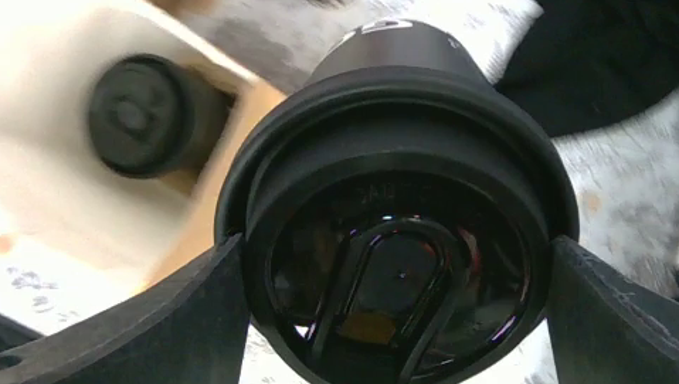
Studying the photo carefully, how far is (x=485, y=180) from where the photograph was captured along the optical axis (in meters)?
0.123

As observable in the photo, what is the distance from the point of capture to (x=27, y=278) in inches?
24.55

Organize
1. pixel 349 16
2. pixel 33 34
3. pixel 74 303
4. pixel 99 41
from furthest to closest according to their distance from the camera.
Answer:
1. pixel 74 303
2. pixel 349 16
3. pixel 99 41
4. pixel 33 34

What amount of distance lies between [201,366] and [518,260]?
70 mm

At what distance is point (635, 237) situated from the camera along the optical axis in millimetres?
447

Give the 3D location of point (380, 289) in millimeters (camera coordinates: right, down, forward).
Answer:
(10, 22, 141)

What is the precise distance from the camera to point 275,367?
53.1 centimetres

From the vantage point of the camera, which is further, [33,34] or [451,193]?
[33,34]

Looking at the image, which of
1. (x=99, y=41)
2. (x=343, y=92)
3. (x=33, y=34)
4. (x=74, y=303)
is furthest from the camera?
(x=74, y=303)

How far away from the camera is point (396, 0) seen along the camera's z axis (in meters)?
0.530

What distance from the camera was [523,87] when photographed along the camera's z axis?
0.471 metres

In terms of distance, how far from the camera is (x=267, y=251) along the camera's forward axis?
0.446ft

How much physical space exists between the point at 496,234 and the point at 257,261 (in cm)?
5.3

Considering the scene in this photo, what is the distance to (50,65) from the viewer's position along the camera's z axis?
42.0 centimetres

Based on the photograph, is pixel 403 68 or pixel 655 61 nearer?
pixel 403 68

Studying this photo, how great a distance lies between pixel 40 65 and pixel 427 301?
36.2 cm

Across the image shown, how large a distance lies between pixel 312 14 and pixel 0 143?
274 mm

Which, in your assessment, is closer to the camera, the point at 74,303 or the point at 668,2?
the point at 668,2

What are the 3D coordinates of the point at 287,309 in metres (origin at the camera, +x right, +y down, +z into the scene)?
(-0.012, 0.028, 0.148)

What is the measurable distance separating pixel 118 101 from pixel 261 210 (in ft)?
1.140

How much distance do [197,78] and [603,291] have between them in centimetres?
38.3

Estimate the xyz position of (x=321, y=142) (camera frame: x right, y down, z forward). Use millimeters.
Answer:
(-4, -10, 129)

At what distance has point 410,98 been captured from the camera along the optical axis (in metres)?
0.128
